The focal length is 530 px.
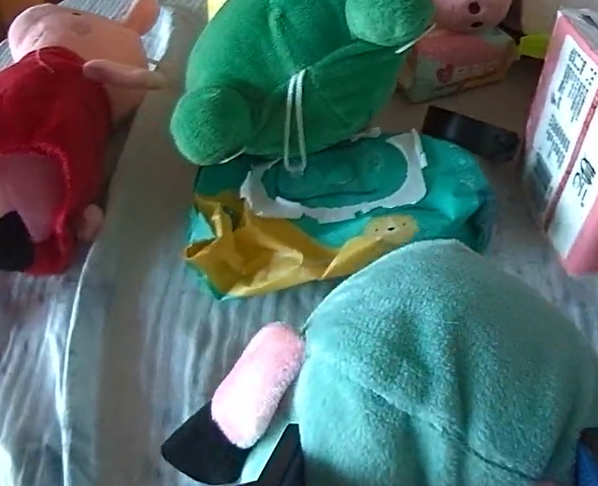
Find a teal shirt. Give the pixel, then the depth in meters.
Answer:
(440, 365), 0.105 meters

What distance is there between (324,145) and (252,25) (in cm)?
7.1

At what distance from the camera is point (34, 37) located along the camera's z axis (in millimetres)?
313

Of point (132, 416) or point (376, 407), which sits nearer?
point (376, 407)

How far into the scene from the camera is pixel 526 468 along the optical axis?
92 millimetres

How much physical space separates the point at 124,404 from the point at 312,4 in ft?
0.662

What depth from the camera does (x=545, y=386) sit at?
10.4 cm

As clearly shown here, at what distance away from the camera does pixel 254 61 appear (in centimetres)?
24.2

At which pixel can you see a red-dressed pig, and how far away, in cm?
[24,157], 24.3 cm

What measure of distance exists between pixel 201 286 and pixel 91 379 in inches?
2.93

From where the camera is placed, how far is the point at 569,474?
0.094 metres

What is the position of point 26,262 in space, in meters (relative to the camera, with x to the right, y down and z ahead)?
(-0.137, 0.006, 0.241)

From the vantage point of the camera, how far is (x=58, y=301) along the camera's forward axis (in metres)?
0.274

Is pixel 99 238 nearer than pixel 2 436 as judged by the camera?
No

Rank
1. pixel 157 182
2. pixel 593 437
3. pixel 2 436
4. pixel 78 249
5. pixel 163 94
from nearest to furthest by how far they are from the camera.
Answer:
pixel 593 437
pixel 2 436
pixel 78 249
pixel 157 182
pixel 163 94

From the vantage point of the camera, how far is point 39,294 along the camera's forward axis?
28.0 centimetres

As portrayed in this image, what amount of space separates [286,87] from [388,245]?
0.285 ft

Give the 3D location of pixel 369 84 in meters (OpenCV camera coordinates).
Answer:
(0.031, -0.076, 0.247)

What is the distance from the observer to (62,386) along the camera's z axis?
235 millimetres
